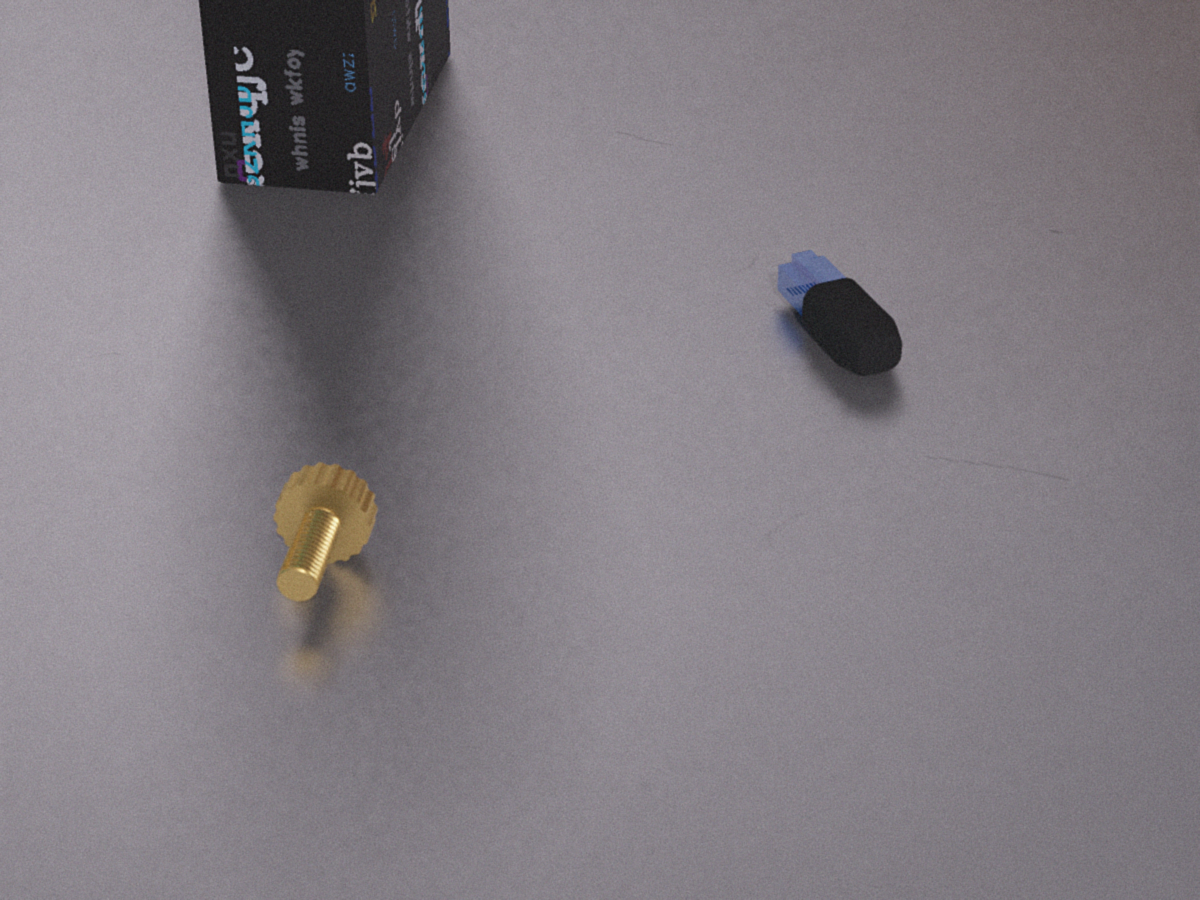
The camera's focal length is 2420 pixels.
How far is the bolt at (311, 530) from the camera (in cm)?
46.3
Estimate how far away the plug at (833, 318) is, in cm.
55.0
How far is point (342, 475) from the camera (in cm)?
47.1
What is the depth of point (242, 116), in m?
0.600
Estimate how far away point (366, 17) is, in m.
0.581
